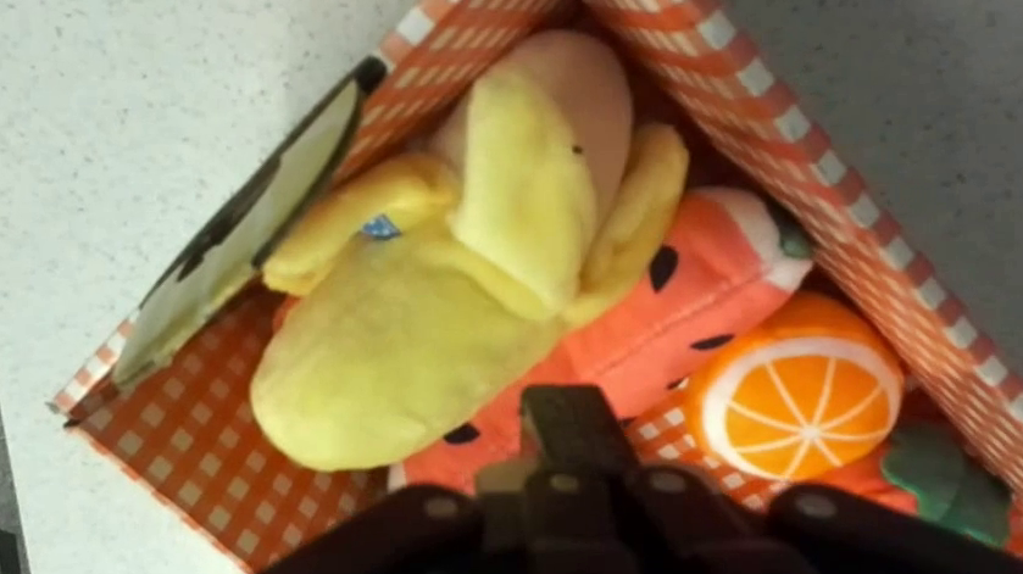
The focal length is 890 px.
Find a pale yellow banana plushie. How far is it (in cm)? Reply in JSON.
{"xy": [528, 205], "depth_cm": 17.0}
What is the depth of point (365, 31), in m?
0.261
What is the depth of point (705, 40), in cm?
15.1
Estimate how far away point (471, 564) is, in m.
0.121
